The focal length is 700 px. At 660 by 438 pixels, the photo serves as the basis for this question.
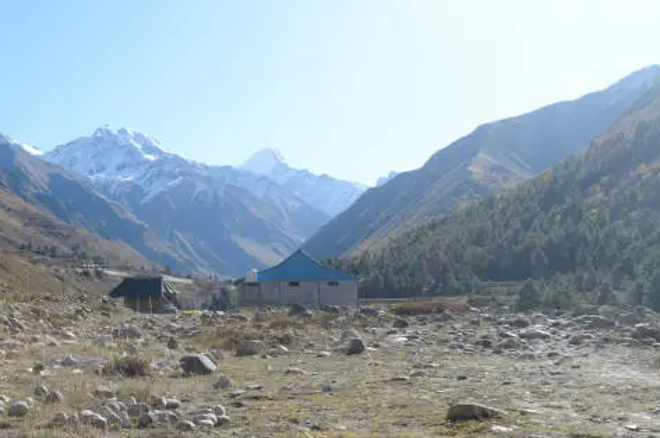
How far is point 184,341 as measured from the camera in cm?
2142

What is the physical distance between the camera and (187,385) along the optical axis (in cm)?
1183

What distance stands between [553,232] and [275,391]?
7219cm

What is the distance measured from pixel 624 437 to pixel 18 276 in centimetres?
6622

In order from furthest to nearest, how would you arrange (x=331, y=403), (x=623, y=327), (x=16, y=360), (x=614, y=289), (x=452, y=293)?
(x=452, y=293) → (x=614, y=289) → (x=623, y=327) → (x=16, y=360) → (x=331, y=403)

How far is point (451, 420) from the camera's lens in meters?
8.82

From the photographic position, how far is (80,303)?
140ft

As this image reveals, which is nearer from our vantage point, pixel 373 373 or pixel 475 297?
pixel 373 373

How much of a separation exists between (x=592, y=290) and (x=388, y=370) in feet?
136

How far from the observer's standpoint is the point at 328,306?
167ft

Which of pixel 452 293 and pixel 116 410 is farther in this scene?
pixel 452 293

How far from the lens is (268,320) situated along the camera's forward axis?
31.9 metres

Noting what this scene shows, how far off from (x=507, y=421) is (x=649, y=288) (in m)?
38.7

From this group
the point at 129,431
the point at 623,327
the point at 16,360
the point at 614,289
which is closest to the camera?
the point at 129,431

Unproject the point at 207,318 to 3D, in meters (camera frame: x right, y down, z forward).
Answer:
(-6.35, 5.16, 36.01)

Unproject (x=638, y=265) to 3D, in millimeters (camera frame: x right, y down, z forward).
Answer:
(25068, 3801, 58141)

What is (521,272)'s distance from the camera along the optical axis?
78.3m

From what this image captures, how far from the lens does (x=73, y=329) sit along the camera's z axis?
73.8 feet

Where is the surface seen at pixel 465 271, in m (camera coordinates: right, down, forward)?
(14.79, 5.73, 77.45)

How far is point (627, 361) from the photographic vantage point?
16949 millimetres

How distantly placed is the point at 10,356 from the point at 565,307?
35168mm

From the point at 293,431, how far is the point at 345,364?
25.9 ft

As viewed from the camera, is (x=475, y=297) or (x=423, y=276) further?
(x=423, y=276)
